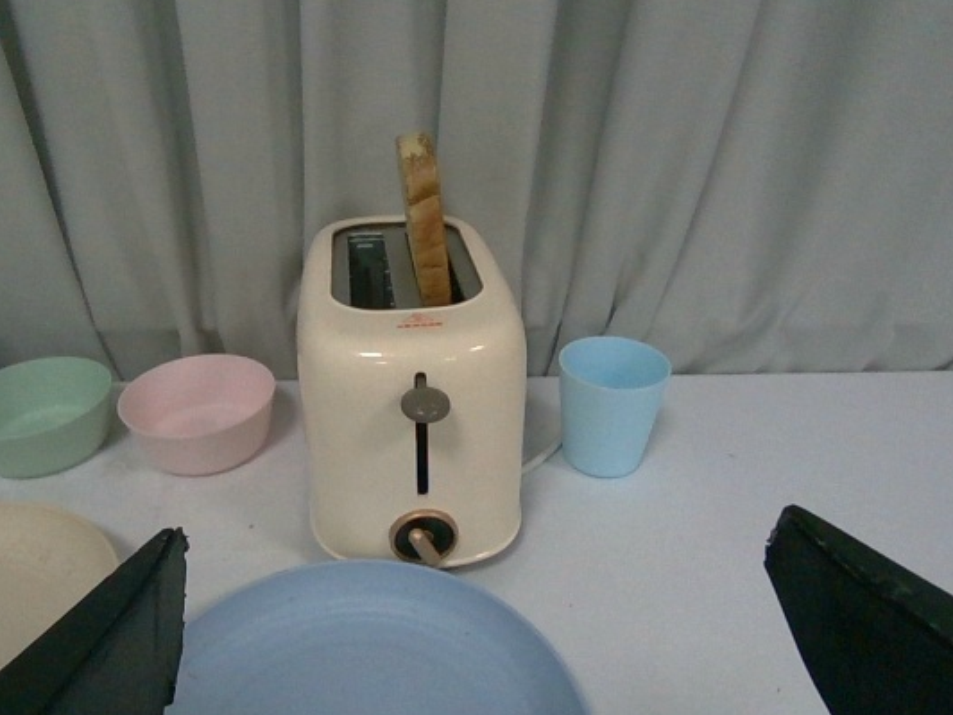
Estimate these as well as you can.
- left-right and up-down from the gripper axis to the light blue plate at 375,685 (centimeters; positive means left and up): (1.7, -25.0)
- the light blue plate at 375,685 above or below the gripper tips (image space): below
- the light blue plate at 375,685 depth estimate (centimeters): 36.3
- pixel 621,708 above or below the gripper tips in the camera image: below
